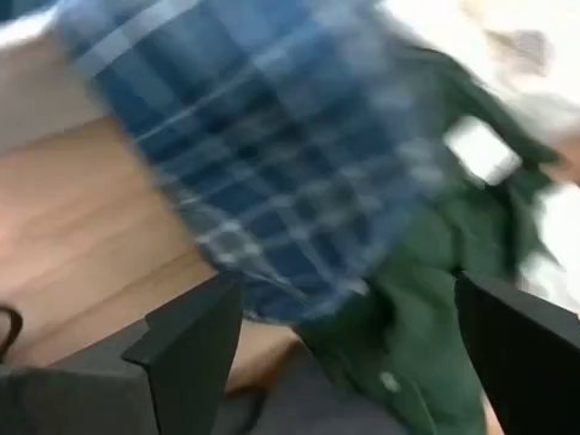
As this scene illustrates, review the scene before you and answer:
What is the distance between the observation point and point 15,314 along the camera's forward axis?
313mm

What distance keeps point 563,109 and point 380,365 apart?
267 mm

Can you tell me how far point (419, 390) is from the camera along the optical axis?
0.877 ft

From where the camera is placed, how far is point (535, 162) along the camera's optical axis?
33.4cm

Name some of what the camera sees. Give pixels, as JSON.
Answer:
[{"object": "plaid shirt", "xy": [267, 181]}, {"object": "dark green garment", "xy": [436, 302]}]

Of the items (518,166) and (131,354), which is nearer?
(131,354)

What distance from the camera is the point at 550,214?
0.335m

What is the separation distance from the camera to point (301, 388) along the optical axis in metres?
0.319

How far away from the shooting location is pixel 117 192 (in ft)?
1.105

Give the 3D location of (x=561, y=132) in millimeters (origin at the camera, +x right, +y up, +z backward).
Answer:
(242, 76, -331)

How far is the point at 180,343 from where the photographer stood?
0.230 ft

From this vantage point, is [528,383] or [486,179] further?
[486,179]

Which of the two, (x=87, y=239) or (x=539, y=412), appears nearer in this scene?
(x=539, y=412)

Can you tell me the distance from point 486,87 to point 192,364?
35.6 cm

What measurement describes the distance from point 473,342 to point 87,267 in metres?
0.316

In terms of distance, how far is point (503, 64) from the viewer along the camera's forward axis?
338 mm

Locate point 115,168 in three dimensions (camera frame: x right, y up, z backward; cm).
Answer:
(-14.6, 4.1, -33.8)
